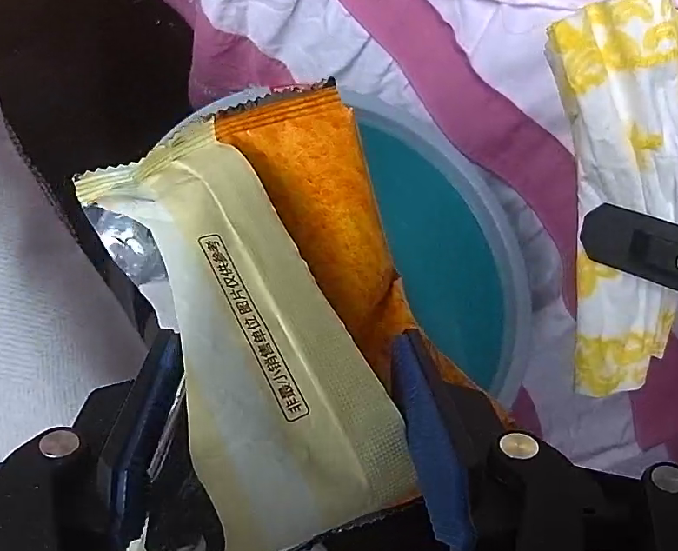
**Question:** How far into the scene is the surface at (355, 82), counting from the camera in inches? Digits only.
**Answer:** 16.9

**Question:** How far into the scene is the surface at (409, 155), counting from the camera in inches? Digits only.
**Answer:** 13.2

**Question:** How far into the scene is the surface at (189, 219), counting from the camera in inches? Digits only.
**Answer:** 4.6

**Question:** How far into the scene is the surface at (572, 291), counting from the camera in inches? Digits only.
**Answer:** 13.3

**Question:** How far into the scene is the surface at (129, 115), counting from the camera in inches? Digits only.
**Answer:** 30.9

